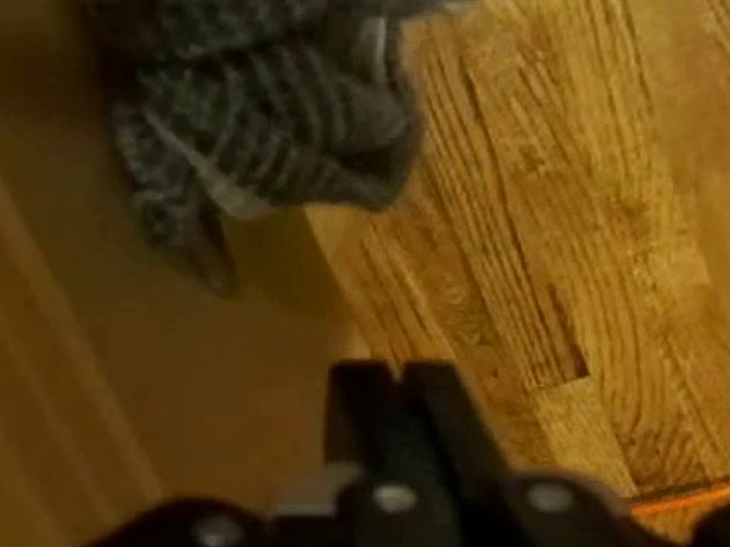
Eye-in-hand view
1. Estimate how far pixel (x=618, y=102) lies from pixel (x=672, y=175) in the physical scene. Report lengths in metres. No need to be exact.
Roughly 0.07 m in a straight line.
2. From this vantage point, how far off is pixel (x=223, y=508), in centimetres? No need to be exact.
Somewhere near 12 cm.
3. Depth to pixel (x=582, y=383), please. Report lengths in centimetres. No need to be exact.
111 cm or so.
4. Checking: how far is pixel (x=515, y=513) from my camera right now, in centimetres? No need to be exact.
I'd estimate 13 cm.
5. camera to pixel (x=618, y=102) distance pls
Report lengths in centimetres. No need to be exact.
It's roughly 102 cm from the lens.
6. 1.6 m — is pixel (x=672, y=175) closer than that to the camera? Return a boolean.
true
